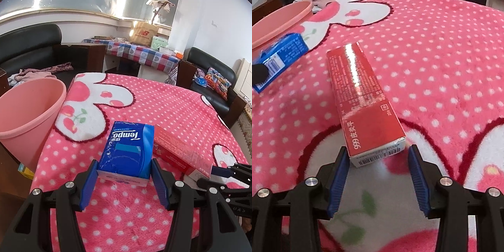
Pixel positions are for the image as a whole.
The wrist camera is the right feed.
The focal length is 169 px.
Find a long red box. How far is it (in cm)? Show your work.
Position in the image: (359, 96)
Edge pixels: (338, 111), (383, 94)
Size in the image = sqrt((383 - 338)**2 + (111 - 94)**2) = 48 px
Actual size ~ 3.8 cm
Depth = focal length * actual size / size in the image = 169 * 3.8 / 48 = 13.4 cm
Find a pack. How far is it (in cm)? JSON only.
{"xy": [288, 49], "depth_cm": 14.5}
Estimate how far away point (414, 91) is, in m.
0.17
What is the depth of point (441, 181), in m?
0.07
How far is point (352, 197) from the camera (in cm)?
10.8
